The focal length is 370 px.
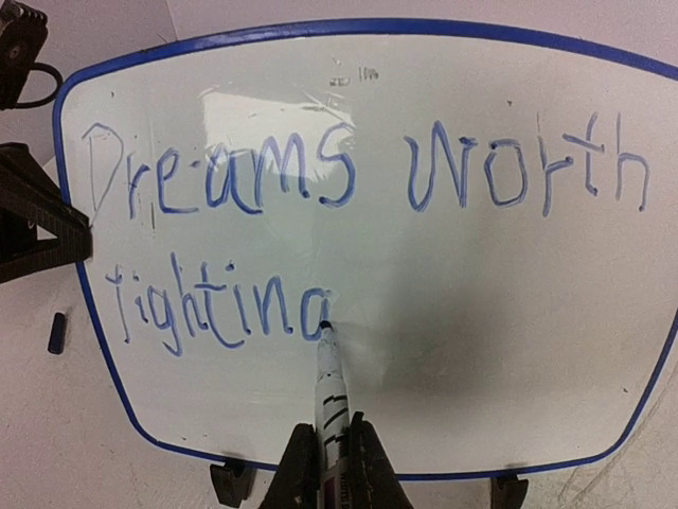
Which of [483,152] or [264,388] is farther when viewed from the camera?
[264,388]

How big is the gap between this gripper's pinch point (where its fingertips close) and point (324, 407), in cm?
1.0

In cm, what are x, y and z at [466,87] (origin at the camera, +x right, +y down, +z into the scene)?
(4.4, -5.4, 10.5)

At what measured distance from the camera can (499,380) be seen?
139 millimetres

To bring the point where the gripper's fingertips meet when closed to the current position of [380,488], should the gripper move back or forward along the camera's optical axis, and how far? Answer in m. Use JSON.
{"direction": "back", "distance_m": 0.031}

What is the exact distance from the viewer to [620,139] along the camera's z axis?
0.100 meters

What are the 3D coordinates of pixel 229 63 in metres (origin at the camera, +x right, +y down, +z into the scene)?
(-0.035, -0.066, 0.112)

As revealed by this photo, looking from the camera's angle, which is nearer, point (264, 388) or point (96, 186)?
point (96, 186)

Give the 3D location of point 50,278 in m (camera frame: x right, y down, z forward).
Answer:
(-0.305, 0.026, 0.317)

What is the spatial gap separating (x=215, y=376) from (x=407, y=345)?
8.9 centimetres

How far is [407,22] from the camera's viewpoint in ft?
0.327

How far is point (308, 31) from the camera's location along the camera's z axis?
4.13 inches

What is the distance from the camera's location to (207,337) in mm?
151

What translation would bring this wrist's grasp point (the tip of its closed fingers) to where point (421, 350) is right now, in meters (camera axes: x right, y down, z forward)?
(0.034, -0.013, 0.045)

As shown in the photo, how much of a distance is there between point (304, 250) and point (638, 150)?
0.135 meters

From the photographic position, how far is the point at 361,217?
12.5 cm

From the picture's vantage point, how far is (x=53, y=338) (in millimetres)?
265

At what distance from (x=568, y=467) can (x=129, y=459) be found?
0.285 metres

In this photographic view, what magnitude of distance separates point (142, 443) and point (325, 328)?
0.182m

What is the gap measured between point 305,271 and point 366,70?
2.91 inches

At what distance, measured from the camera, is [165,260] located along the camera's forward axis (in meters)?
0.141

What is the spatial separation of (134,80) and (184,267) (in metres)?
0.079

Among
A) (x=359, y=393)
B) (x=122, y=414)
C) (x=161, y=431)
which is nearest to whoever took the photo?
(x=359, y=393)

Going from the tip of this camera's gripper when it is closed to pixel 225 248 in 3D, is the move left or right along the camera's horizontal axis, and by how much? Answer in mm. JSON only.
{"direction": "left", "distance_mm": 42}

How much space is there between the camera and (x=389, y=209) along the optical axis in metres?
0.122

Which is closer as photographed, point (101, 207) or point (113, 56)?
point (101, 207)

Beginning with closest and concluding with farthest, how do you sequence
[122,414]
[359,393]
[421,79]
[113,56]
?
[421,79] < [359,393] < [122,414] < [113,56]
